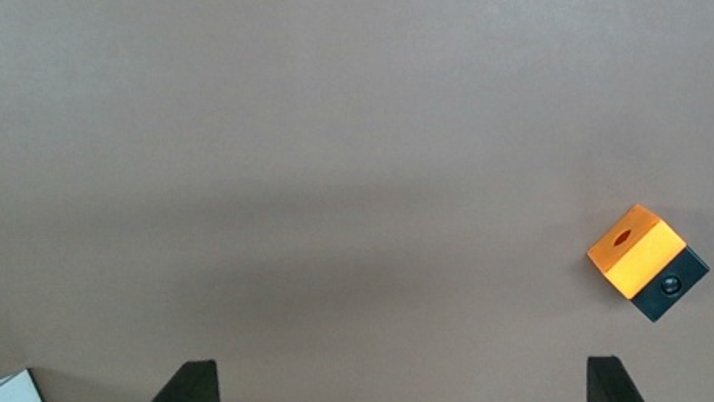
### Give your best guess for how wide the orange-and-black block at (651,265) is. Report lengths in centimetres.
8.7 centimetres

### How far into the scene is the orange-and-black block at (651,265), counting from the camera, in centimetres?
55.6 centimetres

